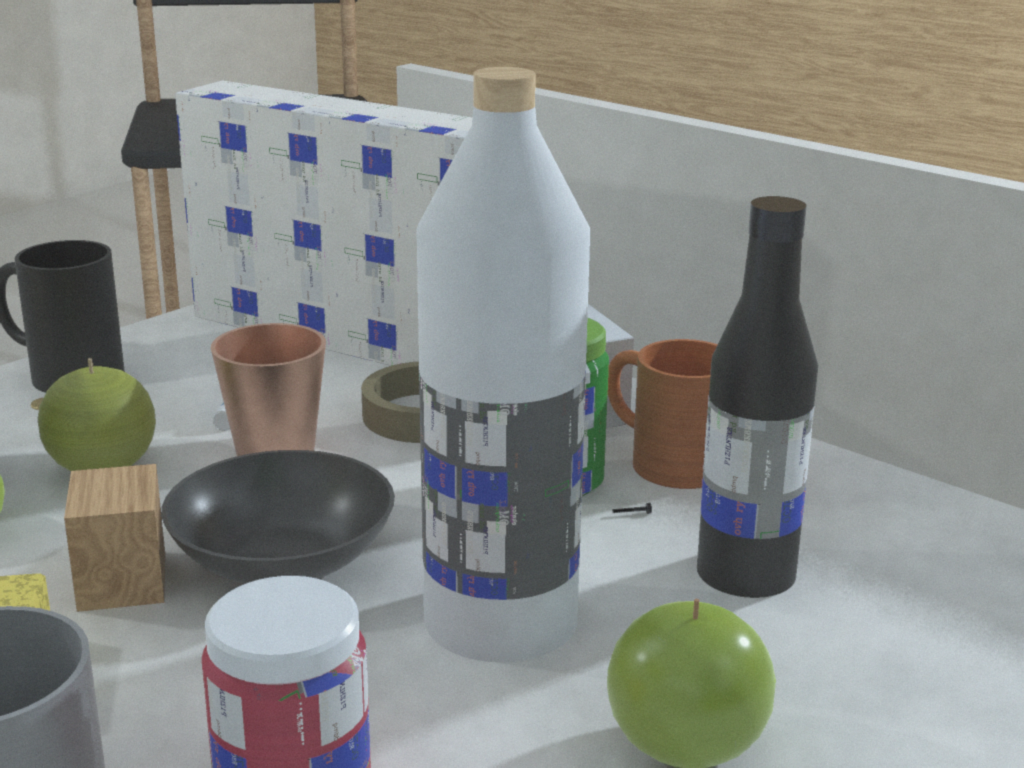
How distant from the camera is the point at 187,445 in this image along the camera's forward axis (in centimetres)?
101.2

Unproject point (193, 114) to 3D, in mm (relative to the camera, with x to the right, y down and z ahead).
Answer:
(-261, -220, 1160)

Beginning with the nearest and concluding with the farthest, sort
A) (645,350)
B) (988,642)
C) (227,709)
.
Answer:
(227,709) < (988,642) < (645,350)

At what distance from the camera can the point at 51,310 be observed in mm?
1061

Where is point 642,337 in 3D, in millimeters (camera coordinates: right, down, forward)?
(119, -42, 1289)

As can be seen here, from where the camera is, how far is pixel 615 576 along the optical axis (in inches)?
33.66

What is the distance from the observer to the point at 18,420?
1.047 metres

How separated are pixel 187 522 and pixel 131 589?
63mm

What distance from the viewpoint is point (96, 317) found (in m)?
1.076

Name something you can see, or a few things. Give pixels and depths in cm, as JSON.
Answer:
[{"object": "bottle", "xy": [502, 385], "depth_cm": 70.6}, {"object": "block", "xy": [115, 537], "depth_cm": 80.1}]

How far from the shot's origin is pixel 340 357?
3.812 ft

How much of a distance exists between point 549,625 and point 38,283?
1.670 ft

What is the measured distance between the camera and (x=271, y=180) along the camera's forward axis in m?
1.142

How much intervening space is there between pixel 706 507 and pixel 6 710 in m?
0.397

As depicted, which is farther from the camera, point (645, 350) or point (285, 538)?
point (645, 350)

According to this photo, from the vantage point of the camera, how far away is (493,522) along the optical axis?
0.738 m

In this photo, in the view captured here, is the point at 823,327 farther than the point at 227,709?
Yes

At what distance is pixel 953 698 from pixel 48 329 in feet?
2.280
